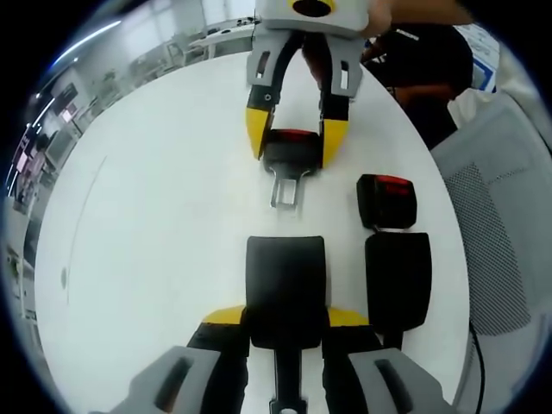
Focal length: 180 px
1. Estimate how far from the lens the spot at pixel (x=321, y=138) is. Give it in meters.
about 0.15 meters
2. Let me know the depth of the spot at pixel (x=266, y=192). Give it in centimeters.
about 16 centimeters
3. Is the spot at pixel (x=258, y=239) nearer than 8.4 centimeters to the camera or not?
no
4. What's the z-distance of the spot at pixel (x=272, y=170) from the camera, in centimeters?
about 16 centimeters
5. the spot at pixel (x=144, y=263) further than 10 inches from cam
no
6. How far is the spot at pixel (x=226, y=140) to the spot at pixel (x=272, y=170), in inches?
about 3 inches
